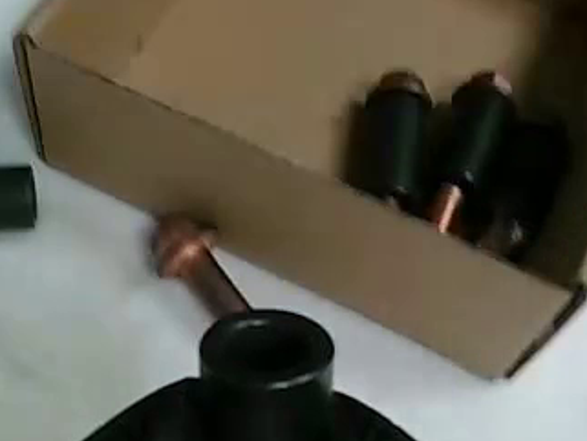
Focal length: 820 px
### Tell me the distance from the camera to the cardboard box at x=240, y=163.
212 mm

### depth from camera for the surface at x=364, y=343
236 mm

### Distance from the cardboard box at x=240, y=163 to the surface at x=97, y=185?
59 mm

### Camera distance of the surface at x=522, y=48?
306 mm

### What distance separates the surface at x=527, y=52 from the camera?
305 mm

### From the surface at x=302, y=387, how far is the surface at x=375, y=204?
89 mm

